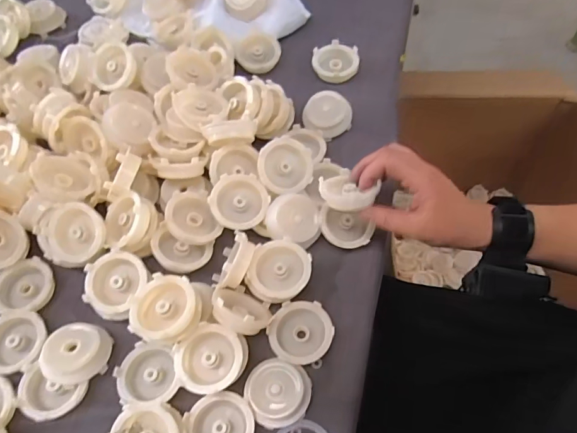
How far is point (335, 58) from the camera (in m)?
0.492
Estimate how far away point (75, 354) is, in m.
0.344
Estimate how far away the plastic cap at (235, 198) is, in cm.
40.4
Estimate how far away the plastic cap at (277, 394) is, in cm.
34.3
